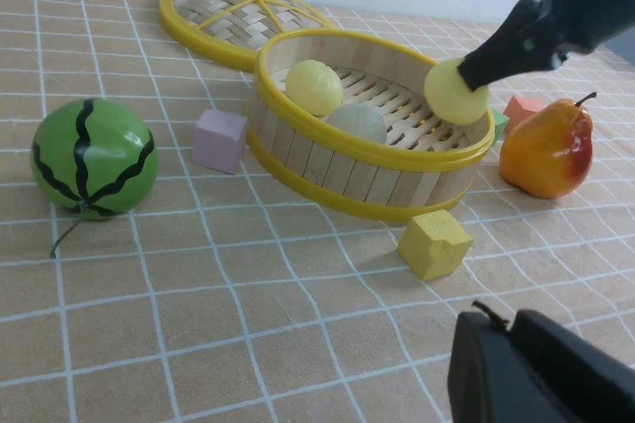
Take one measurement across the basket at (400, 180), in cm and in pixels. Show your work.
Physical span ≈ 19.5 cm
Edges: (253, 91), (479, 162)
Span in the image = √((479 − 253)² + (162 − 91)²) = 237 px
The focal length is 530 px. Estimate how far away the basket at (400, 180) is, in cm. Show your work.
Depth = focal length × physical span ÷ span in the image = 530 × 19.5 ÷ 237 = 43.6 cm
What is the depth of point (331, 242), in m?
0.399
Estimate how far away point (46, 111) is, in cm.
43.5
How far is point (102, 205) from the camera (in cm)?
33.0
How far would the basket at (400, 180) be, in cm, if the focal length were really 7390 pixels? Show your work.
Depth = focal length × physical span ÷ span in the image = 7390 × 19.5 ÷ 237 = 608.0 cm
